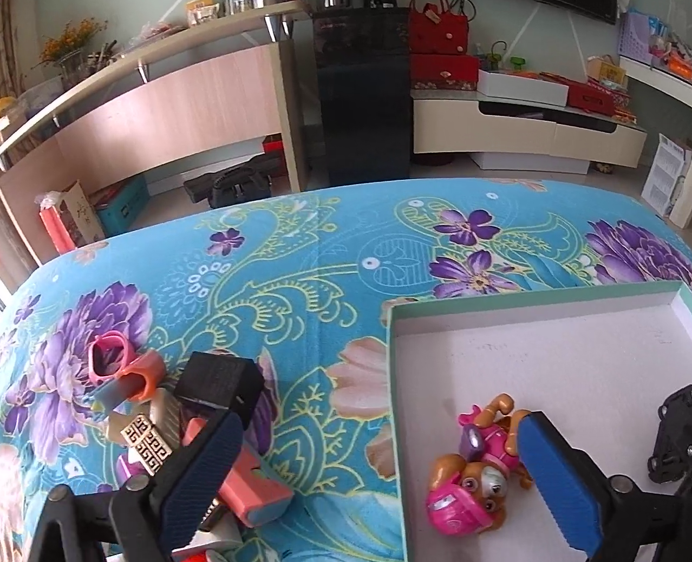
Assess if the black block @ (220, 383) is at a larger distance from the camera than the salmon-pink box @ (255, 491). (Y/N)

Y

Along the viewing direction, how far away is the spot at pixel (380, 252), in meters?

Maybe 0.296 m.

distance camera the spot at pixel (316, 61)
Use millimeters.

That's 944 mm.

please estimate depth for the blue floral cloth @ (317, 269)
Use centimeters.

28.9 cm from the camera.

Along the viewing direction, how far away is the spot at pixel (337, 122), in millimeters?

1110 mm.

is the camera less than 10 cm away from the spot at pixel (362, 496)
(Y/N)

N

